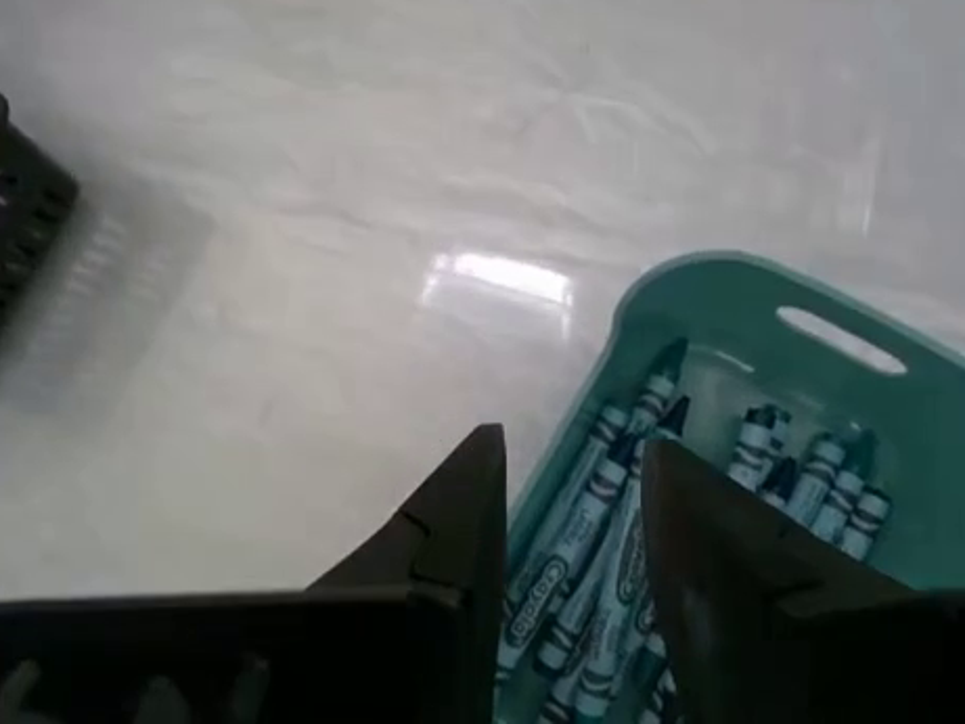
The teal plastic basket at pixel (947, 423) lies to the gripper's right.
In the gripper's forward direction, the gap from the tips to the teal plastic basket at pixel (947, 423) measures 53 millimeters.
